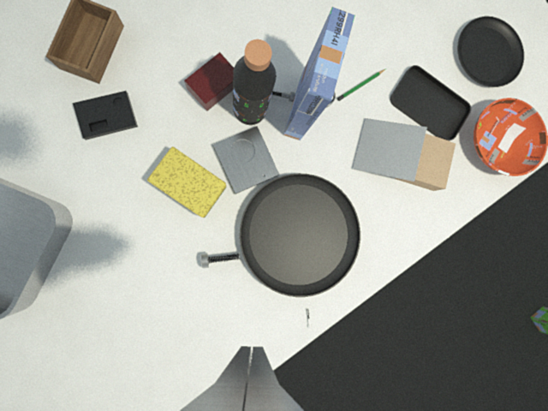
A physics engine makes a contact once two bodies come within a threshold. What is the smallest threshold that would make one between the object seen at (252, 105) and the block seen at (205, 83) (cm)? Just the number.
1.3
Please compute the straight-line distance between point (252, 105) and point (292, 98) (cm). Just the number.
10.8
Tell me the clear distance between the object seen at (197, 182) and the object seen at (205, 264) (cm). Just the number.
5.3
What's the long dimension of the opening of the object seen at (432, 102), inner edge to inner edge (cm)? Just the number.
12.9
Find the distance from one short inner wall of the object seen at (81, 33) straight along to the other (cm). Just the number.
9.3
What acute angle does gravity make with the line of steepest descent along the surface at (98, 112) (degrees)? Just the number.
90
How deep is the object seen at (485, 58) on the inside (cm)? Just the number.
1.0
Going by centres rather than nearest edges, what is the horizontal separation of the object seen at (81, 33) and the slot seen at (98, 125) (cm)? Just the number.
12.7
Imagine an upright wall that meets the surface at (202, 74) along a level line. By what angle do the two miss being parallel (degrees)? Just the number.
90
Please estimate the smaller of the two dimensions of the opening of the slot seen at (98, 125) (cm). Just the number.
1.4
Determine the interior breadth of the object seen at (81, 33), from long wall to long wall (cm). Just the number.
5.3
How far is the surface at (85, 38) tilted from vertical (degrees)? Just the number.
90
